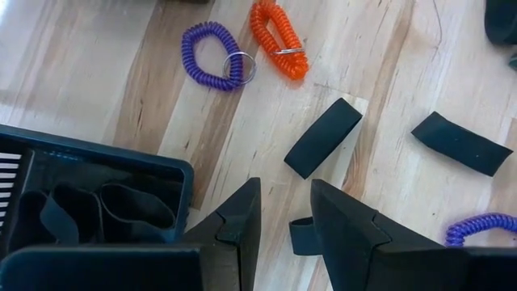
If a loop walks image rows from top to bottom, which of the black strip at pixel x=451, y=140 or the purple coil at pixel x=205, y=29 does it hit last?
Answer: the black strip
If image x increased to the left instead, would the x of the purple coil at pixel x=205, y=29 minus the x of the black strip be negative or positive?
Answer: positive
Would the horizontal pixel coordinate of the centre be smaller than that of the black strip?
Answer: yes
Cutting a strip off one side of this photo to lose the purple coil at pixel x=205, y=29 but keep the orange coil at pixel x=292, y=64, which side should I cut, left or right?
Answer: left
